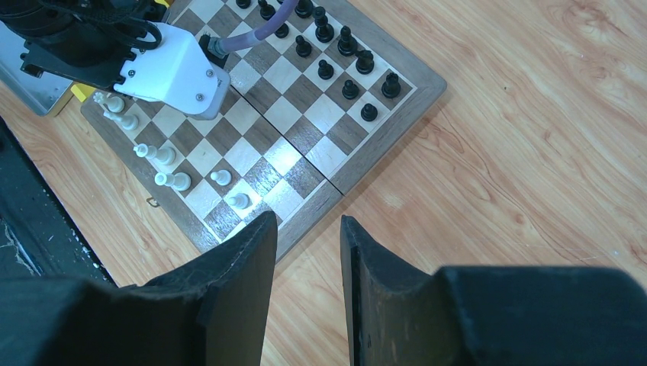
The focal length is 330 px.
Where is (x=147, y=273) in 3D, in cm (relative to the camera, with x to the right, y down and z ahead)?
(-19.4, 10.4, 36.6)

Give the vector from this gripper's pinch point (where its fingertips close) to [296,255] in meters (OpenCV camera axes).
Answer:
(-0.019, 0.059, 0.190)

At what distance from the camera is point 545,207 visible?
302 millimetres

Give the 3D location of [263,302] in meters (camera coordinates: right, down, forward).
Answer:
(-0.020, 0.043, 0.116)

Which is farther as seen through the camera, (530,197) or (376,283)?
(530,197)

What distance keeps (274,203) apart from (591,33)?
345 millimetres

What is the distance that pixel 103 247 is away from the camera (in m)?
0.379

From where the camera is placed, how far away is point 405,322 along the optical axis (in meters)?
0.048

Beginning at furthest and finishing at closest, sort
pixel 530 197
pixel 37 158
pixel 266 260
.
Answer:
1. pixel 37 158
2. pixel 530 197
3. pixel 266 260

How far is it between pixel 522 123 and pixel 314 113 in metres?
0.201

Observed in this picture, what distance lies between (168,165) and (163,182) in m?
0.048

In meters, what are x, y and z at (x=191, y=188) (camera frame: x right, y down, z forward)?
(-0.133, 0.008, 0.340)

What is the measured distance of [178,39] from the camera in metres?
0.233

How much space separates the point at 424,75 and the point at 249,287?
0.278 metres

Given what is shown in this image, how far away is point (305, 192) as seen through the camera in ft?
1.040

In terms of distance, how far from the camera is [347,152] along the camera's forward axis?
314 millimetres

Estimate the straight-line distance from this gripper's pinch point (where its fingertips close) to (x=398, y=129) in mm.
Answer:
189

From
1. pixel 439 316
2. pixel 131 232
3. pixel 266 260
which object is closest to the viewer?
pixel 439 316

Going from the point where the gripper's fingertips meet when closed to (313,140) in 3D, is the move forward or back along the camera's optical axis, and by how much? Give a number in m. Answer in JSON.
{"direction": "forward", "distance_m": 0.171}

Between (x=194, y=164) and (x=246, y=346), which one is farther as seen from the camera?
(x=194, y=164)

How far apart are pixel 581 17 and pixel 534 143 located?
131 mm

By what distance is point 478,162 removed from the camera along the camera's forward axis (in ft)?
1.039

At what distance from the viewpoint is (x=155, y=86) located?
231 mm

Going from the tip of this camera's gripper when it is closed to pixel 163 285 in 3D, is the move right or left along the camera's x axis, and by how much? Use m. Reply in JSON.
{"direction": "left", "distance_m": 0.027}

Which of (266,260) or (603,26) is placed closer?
(266,260)

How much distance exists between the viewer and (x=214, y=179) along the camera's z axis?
0.329 metres

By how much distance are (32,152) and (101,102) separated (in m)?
0.161
